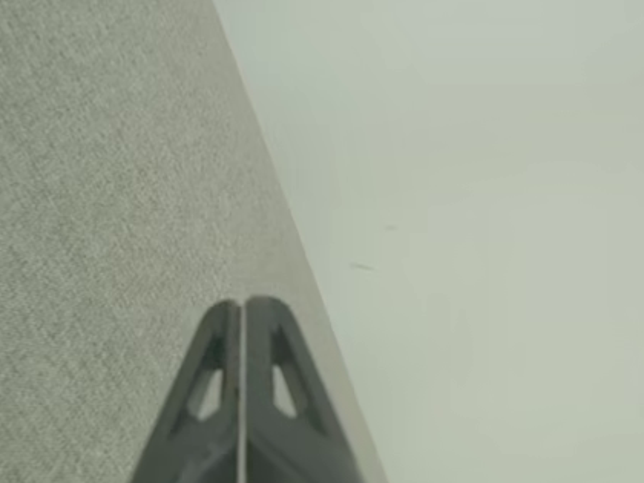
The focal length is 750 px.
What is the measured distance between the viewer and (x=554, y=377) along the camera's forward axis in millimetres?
726

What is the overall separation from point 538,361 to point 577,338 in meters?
0.040

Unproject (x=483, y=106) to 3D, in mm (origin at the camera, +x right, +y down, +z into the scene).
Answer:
(127, -106, 622)

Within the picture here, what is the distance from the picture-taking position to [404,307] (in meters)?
0.708

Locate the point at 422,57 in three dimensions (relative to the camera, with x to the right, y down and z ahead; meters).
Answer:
(0.077, -0.143, 0.610)

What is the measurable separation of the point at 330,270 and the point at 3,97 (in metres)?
0.492

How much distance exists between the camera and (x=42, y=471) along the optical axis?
0.193 meters

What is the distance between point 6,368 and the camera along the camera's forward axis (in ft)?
0.622

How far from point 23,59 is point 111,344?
0.097 meters

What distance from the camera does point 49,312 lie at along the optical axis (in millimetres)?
212

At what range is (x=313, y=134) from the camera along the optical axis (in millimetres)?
642

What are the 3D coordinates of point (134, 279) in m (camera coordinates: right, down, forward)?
(-0.068, 0.014, 0.265)

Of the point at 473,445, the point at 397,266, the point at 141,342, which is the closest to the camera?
the point at 141,342

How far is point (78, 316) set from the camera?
0.742 feet

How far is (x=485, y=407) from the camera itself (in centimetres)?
74.7

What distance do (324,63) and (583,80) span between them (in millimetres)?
200

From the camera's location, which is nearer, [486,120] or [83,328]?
[83,328]

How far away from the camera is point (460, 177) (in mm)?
649

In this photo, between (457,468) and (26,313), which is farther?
(457,468)

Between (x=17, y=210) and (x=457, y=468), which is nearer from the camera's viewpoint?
(x=17, y=210)

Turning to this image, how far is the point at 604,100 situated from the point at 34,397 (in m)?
0.534

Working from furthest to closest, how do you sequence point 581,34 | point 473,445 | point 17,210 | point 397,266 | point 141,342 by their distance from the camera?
point 473,445, point 397,266, point 581,34, point 141,342, point 17,210

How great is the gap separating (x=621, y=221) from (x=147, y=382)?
20.12 inches
